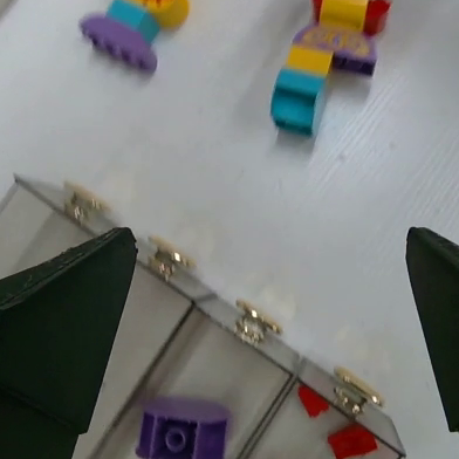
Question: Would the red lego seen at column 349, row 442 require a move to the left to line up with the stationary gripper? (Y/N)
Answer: Y

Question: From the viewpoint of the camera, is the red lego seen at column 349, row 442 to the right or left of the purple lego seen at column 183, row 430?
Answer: Right

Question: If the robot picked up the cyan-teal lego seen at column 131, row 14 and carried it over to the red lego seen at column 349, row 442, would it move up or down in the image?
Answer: Down

